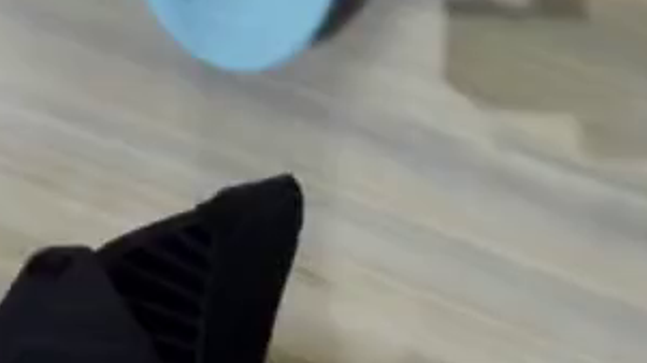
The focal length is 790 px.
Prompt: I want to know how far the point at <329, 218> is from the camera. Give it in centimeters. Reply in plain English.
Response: 40.3 centimeters, roughly.

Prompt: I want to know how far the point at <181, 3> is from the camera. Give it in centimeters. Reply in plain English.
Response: 36.2 centimeters, roughly.

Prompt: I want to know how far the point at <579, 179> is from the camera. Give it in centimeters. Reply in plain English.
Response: 34.3 centimeters, roughly.

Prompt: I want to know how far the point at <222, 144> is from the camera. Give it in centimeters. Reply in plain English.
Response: 40.7 centimeters, roughly.

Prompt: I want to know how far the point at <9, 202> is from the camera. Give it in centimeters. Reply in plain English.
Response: 47.8 centimeters, roughly.

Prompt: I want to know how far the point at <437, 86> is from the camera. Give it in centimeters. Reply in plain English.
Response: 34.9 centimeters, roughly.

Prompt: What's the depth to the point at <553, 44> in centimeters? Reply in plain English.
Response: Looks like 31.9 centimeters.

